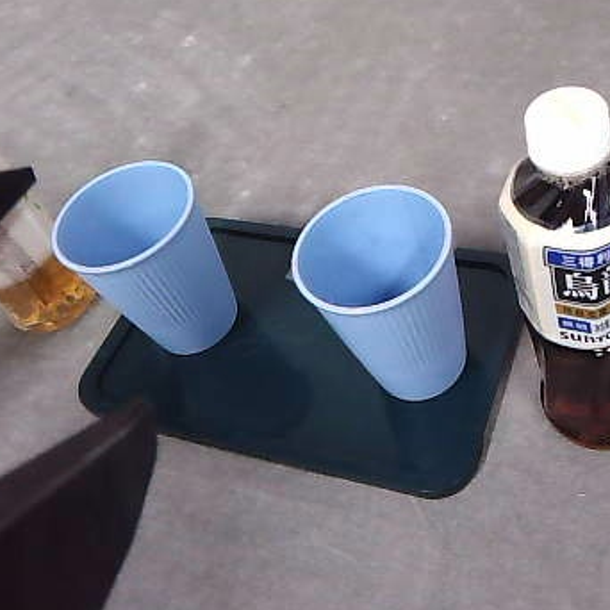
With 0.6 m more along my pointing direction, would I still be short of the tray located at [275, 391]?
no
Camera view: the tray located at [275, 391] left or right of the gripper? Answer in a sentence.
Relative to the end effector, the tray located at [275, 391] falls on the left.
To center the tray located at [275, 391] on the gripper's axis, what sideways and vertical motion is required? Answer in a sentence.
The sideways and vertical offset from the gripper's axis to the tray located at [275, 391] is 0.083 m to the left and 0.193 m down.
